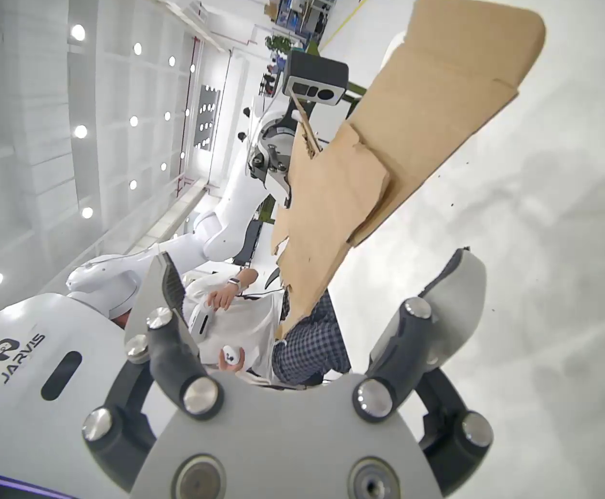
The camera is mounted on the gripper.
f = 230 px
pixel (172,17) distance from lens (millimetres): 4407
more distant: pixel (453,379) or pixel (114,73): pixel (114,73)
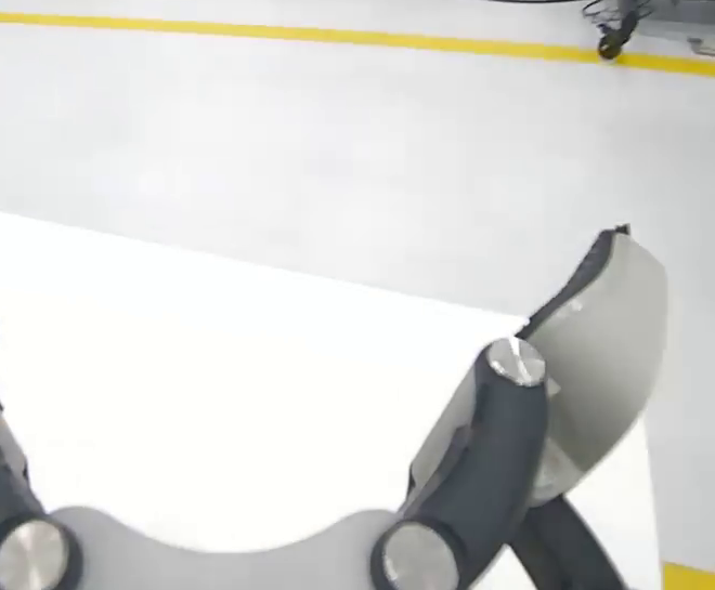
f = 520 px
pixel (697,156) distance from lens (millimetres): 1383
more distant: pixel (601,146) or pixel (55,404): pixel (601,146)
